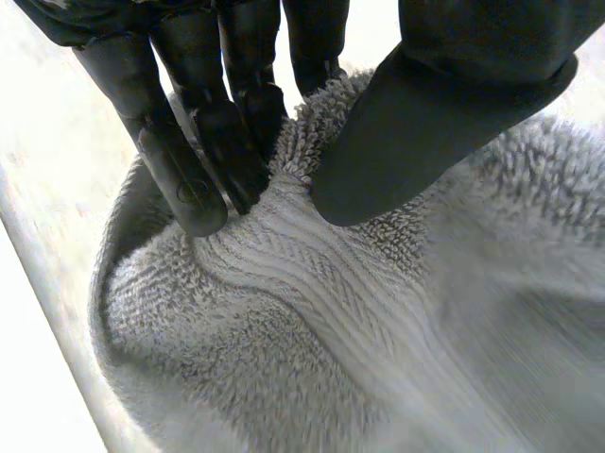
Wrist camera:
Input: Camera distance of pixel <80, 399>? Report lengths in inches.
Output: 21.3
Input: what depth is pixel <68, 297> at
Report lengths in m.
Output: 0.565
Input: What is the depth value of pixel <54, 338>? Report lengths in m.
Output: 0.546
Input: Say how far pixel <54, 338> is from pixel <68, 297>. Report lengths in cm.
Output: 6.1
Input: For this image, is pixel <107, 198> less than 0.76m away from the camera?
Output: Yes.
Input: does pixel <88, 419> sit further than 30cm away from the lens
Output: Yes.
